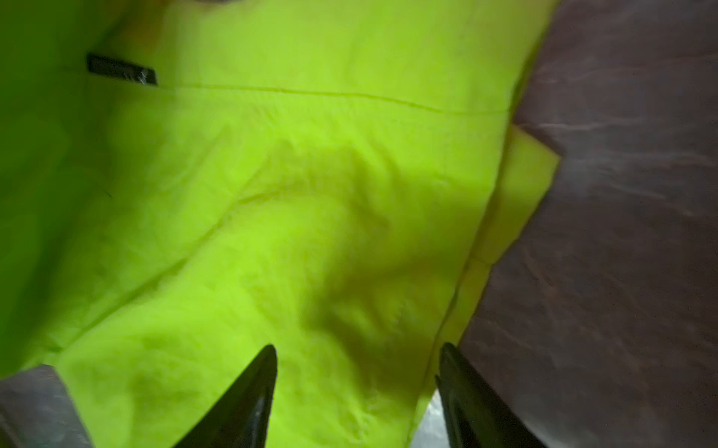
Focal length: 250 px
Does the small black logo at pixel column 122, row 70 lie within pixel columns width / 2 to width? no
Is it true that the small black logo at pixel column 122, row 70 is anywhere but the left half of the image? no
